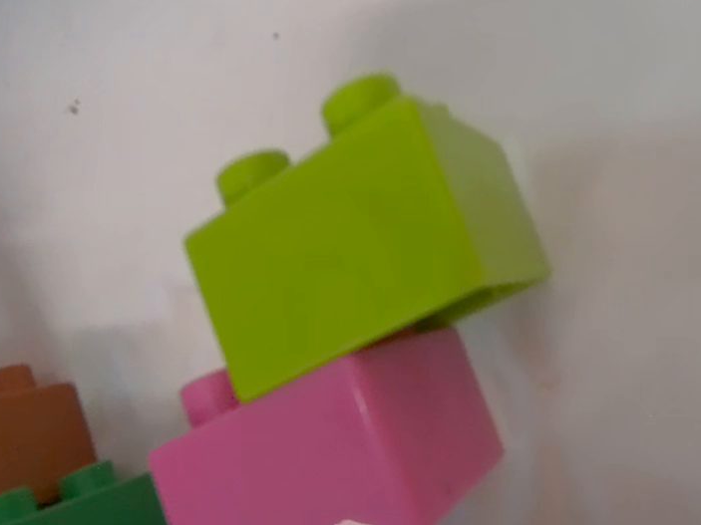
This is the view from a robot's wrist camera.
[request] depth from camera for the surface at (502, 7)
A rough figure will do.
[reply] 10 cm.
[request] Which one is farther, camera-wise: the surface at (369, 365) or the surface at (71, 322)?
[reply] The surface at (71, 322).
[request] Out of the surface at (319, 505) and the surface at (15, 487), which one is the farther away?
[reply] The surface at (15, 487).
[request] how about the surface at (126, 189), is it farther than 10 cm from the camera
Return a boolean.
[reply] True
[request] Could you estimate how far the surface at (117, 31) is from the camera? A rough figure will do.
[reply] 14 cm.
